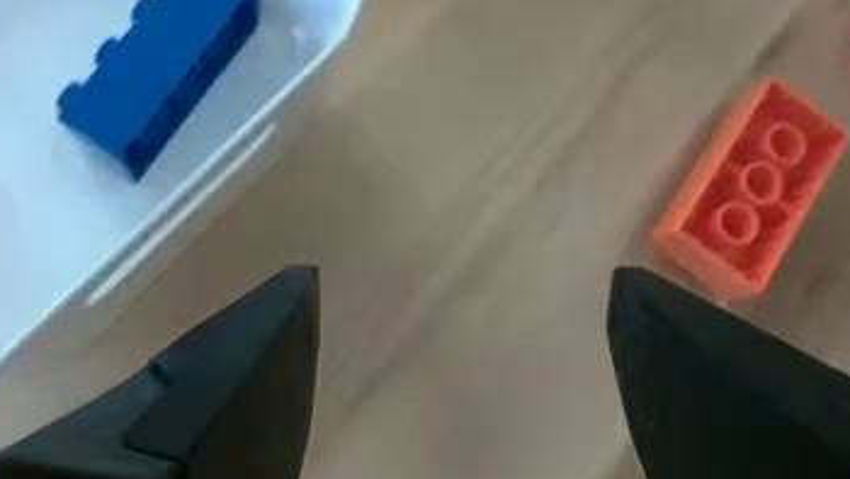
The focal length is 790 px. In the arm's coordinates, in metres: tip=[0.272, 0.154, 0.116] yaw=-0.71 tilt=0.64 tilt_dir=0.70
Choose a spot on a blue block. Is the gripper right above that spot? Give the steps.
Blue block: at (159, 59)
Spot straight below the gripper: (390, 358)
Gap right in the image ≈ -0.067 m
Gap up in the image ≈ 0.077 m
Image right, in the arm's axes = (cos(yaw), sin(yaw)) = (cos(-0.71), sin(-0.71)) = (0.758, -0.652)
Image up, in the arm's axes = (-sin(yaw), cos(yaw)) = (0.652, 0.758)
Move = gap right * image right + gap up * image up = -0.067 * (0.758, -0.652) + 0.077 * (0.652, 0.758) = (-0.001, 0.102) m
New position = tip + move = (0.272, 0.154) + (-0.001, 0.102) = (0.271, 0.256) m
Length of the move = sqrt((-0.001)^2 + 0.102^2) = 0.102 m
Lined up (within 0.02 m)? 0.102 >= 0.02, so no
